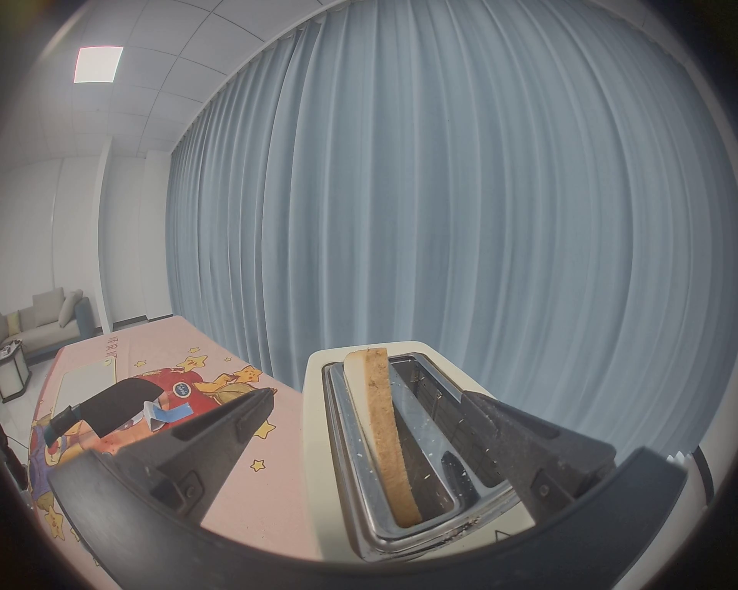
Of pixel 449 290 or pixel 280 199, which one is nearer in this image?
pixel 449 290

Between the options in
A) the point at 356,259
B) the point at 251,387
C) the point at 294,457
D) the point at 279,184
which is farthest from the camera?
the point at 279,184

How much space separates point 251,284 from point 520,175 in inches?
53.92

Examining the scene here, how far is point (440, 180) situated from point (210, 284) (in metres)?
1.848

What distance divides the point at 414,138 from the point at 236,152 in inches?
48.51

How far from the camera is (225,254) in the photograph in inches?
48.46

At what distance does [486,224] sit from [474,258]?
113 mm

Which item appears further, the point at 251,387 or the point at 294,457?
the point at 251,387

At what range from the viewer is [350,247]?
0.768 metres

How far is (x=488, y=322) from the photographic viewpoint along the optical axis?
597mm

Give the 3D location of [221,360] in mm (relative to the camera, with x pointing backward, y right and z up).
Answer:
(-412, -371, -163)

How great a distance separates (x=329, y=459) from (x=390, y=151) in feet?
2.661

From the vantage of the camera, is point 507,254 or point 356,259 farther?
point 356,259

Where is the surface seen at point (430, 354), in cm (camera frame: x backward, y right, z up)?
(-18.9, 6.0, -5.9)

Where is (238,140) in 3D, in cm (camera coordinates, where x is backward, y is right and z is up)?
(-99.4, -90.3, 106.6)

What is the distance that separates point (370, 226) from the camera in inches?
27.85

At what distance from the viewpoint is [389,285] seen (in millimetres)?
727

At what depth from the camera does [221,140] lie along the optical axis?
1090mm

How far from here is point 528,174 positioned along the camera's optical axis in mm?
453

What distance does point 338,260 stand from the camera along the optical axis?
80.4 centimetres

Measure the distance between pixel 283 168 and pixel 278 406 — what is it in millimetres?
1037

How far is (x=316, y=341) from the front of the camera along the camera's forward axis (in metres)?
0.998

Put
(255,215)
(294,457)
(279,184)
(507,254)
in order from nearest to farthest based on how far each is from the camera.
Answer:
(294,457) → (507,254) → (279,184) → (255,215)
